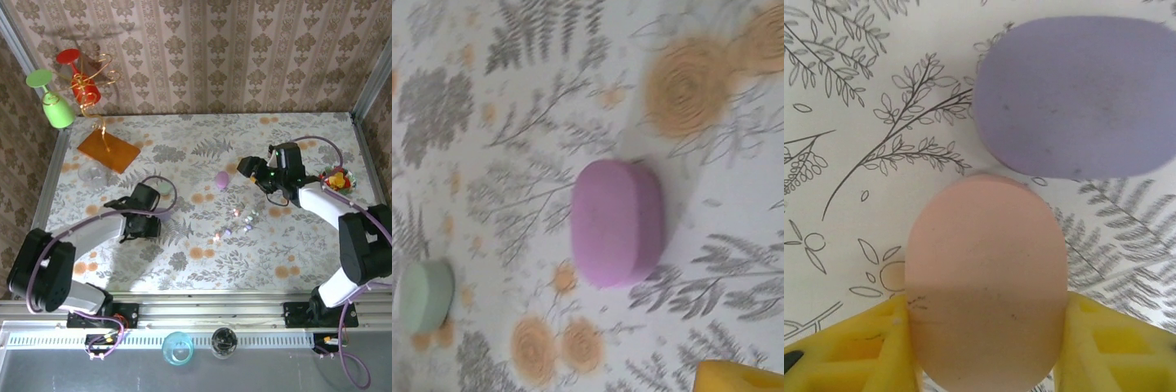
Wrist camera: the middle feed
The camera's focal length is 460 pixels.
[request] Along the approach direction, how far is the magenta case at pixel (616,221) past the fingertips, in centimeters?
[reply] Around 11.1 cm.
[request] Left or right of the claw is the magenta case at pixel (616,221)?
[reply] Right.
